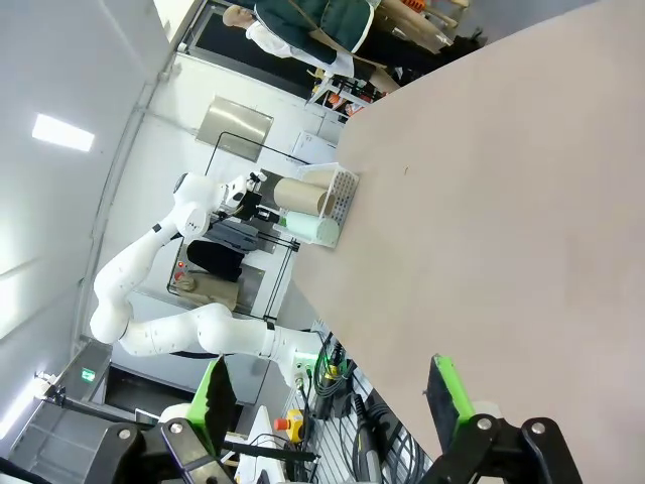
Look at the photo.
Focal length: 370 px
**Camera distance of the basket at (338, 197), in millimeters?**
Estimated at 892 mm.

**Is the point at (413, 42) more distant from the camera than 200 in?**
No

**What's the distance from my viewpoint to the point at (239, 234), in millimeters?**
Somewhere near 4157 mm.

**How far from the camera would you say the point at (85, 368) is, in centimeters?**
Looks like 401.5 cm.

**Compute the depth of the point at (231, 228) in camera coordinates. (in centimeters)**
It's roughly 412.3 cm from the lens.

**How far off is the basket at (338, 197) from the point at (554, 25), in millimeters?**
Looks like 628 mm.

